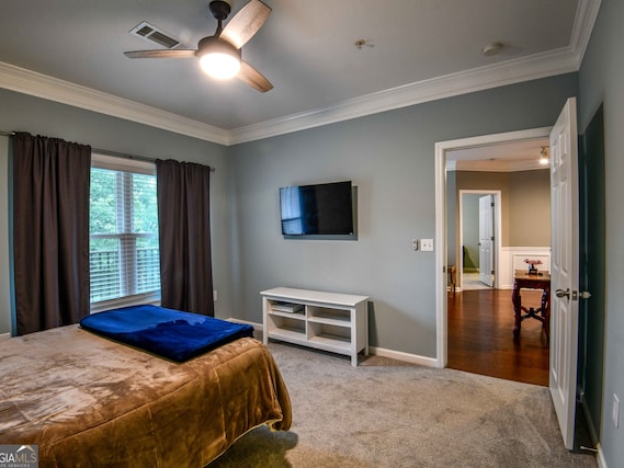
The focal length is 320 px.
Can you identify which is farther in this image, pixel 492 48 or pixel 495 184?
pixel 495 184

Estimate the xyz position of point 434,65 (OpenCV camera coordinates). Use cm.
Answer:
(101, -139, 263)

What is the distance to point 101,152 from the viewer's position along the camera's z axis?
3.22 meters

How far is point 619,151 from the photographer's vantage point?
1.50 metres

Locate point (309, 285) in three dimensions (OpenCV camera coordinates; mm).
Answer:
(-24, 615, 3861)

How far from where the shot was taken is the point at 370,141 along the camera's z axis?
3.35 metres

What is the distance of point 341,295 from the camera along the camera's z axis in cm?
349

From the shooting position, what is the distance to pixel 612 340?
5.30 feet

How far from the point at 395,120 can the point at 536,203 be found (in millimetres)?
5231

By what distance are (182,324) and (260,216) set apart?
2248 mm

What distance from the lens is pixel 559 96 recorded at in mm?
2490

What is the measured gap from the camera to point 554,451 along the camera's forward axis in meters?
1.87

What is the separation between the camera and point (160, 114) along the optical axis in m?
3.68

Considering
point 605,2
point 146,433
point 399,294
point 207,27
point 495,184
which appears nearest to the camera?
point 146,433

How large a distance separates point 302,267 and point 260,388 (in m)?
2.11

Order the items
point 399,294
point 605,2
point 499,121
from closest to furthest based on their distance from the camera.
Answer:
point 605,2
point 499,121
point 399,294

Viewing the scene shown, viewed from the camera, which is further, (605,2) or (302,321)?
(302,321)

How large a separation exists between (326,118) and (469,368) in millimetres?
2930

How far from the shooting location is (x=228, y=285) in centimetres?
452

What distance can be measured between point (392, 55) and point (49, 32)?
7.82ft

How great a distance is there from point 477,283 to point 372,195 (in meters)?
5.54

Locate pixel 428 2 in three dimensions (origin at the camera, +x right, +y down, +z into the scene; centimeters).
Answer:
(69, -137, 190)

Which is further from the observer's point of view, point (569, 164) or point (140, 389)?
point (569, 164)
